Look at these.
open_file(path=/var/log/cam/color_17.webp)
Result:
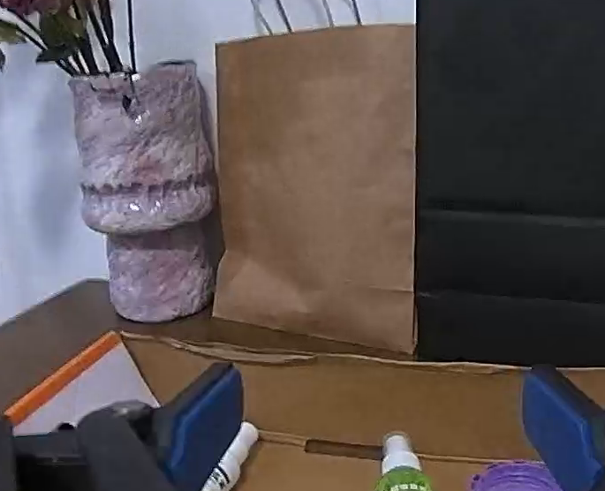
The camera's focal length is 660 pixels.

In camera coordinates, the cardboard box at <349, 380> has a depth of 0.391 meters.
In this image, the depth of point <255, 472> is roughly 0.391 meters.
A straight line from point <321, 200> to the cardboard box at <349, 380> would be 0.199 meters long.
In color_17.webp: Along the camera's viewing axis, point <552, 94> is 0.413 meters out.
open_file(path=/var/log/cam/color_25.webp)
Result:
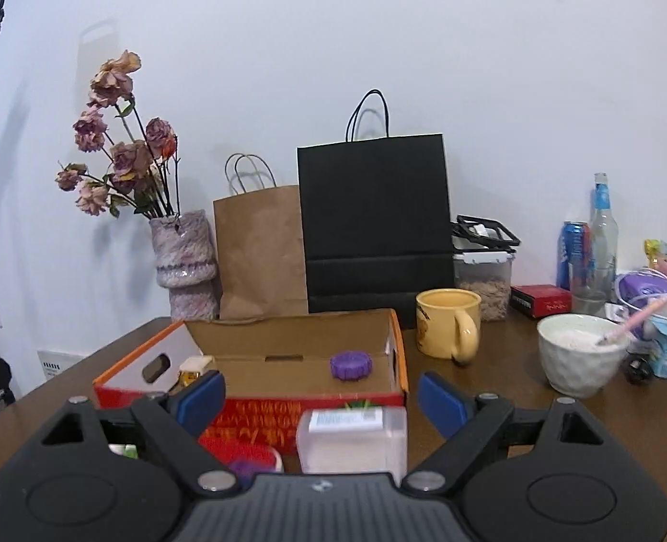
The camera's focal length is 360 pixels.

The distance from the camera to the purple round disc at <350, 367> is 0.435 meters.
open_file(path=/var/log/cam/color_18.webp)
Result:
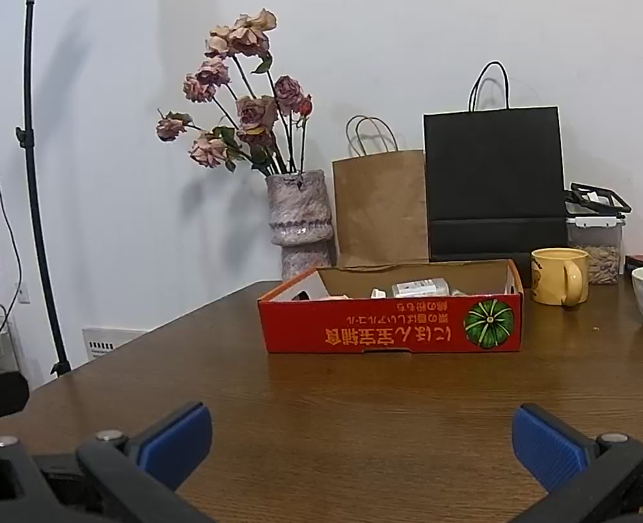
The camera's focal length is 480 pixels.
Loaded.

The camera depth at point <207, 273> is 1.248 meters.
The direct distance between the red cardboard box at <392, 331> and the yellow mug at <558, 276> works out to 0.300 meters.
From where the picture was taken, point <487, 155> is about 0.815 meters away.
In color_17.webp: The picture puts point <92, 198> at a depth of 0.593 meters.
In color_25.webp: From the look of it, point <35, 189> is 0.873 meters from the camera.
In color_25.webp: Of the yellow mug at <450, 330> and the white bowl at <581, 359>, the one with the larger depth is the yellow mug.
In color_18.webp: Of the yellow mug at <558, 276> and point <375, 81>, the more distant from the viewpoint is point <375, 81>.
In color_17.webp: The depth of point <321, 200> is 0.551 meters.
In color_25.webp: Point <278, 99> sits 0.676 meters from the camera.
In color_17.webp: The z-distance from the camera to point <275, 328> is 0.595 meters.
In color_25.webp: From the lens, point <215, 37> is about 0.668 meters away.
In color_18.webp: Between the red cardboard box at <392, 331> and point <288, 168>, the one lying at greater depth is point <288, 168>.
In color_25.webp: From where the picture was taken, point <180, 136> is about 0.734 meters away.
